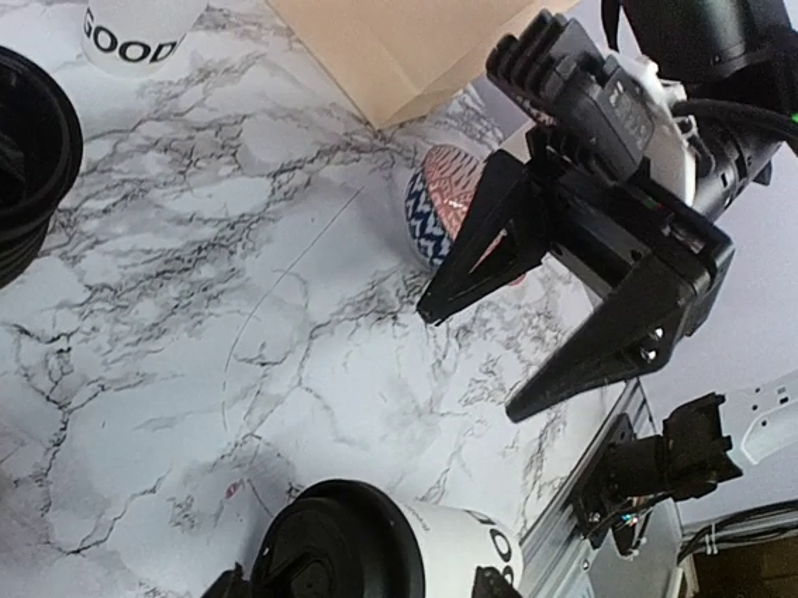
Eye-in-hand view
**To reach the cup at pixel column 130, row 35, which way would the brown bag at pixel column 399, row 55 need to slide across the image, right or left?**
Left.

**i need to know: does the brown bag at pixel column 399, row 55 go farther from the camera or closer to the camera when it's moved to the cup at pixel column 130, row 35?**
Closer.

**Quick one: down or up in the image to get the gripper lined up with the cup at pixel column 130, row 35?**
Up.

